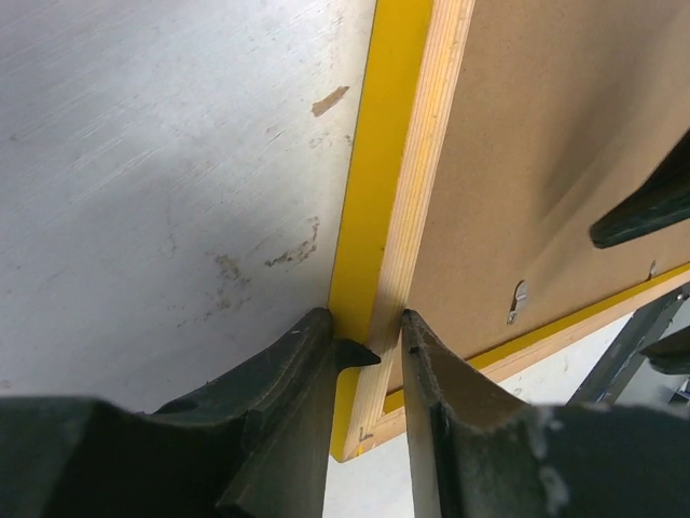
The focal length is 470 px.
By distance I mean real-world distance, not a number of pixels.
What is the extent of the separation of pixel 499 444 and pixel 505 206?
15.2 cm

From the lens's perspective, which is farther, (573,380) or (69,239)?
(573,380)

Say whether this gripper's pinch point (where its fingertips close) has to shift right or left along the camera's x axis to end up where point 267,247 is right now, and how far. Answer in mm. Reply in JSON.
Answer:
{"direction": "left", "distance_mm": 28}

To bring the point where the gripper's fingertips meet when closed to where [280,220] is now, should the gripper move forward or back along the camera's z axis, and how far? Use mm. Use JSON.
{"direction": "back", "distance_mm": 21}

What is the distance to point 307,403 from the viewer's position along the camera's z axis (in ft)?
0.317

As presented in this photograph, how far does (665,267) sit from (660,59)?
0.208 meters

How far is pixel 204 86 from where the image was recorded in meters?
0.102

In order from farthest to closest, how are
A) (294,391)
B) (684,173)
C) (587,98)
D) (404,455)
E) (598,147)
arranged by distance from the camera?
(404,455), (598,147), (587,98), (684,173), (294,391)

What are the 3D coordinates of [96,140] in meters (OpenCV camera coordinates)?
(-0.048, -0.023, 0.094)

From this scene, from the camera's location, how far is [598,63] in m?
0.178

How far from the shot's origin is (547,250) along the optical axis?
21.2 centimetres

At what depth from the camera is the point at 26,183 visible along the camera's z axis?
90 mm

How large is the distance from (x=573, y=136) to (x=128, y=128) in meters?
0.166

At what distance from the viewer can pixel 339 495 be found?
204 mm

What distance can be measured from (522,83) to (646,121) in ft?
0.403

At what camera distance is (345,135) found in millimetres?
130

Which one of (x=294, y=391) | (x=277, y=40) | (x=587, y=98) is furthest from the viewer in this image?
(x=587, y=98)

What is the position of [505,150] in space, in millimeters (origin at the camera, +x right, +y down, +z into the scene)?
(57, -38, 161)

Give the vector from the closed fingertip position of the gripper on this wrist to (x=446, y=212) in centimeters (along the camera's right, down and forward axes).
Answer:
(2.7, -3.4, 0.5)

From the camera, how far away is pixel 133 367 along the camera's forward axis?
0.388 feet

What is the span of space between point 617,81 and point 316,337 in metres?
0.176

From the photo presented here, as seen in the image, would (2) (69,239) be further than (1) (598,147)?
No

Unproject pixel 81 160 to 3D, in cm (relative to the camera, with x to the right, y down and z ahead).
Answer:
(-5.1, -1.9, 9.4)

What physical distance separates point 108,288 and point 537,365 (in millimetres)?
266

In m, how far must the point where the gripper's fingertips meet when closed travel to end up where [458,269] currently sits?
0.044

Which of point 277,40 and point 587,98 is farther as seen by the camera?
point 587,98

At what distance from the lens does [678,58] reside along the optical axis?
0.741 ft
